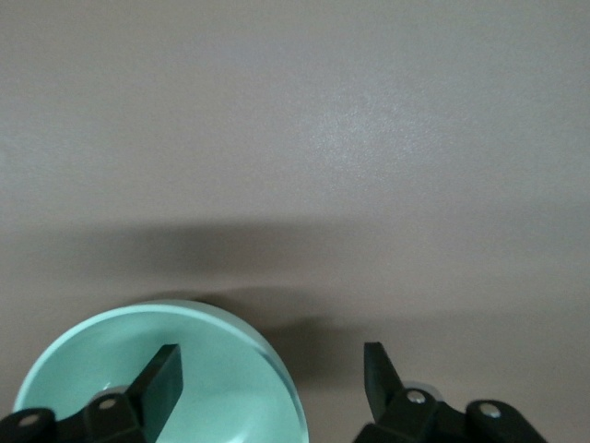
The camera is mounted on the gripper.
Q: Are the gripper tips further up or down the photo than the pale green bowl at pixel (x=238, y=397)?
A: up
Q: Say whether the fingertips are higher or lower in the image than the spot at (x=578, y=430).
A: higher
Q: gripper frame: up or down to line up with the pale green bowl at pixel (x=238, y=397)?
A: down
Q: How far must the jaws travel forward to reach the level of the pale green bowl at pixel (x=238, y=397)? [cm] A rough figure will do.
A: 3 cm
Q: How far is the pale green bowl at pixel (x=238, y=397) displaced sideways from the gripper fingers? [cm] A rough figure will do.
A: 2 cm left
